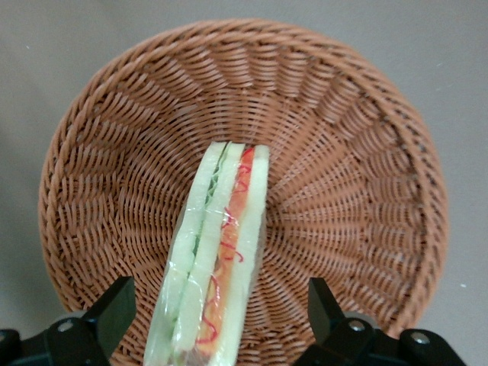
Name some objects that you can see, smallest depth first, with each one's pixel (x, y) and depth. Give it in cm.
1. wrapped sandwich: [199, 313]; 15.6 cm
2. brown wicker basket: [356, 201]; 24.2 cm

